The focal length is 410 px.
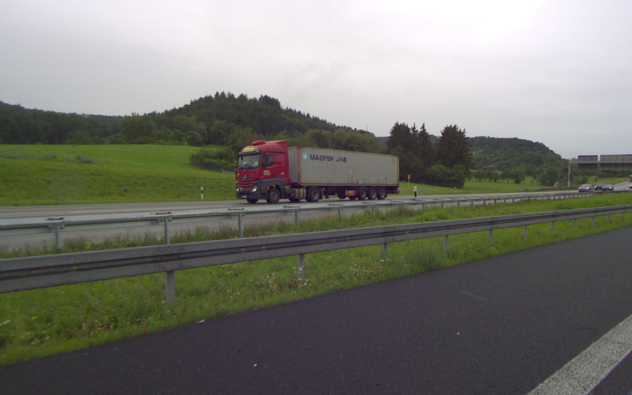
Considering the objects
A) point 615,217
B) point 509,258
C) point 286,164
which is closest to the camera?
point 509,258

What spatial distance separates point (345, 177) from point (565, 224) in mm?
17068

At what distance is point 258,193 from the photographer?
25.4m

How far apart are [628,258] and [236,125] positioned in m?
59.2

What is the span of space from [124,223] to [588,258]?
9715mm

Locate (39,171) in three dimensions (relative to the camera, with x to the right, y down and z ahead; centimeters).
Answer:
(-1883, -175, 2799)

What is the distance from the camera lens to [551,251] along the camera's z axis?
9.12m

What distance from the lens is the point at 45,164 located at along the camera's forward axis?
96.4ft

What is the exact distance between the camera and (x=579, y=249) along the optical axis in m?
9.67

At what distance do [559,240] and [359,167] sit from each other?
20803 mm

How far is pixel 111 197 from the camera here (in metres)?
27.6

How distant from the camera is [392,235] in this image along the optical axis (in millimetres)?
7423

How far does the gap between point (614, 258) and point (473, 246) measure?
280cm

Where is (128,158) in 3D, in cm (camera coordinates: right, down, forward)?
(-2289, -458, 5012)

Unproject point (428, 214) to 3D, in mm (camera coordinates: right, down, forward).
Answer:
(4055, 581, 14741)

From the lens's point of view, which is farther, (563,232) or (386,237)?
(563,232)

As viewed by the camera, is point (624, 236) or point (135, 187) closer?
point (624, 236)

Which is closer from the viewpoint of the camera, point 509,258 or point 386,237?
point 386,237

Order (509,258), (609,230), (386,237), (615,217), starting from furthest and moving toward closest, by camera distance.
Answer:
(615,217), (609,230), (509,258), (386,237)

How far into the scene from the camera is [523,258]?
329 inches

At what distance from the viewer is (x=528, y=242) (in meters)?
10.6

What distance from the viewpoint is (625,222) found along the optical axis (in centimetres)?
1618

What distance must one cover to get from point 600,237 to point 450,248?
618cm
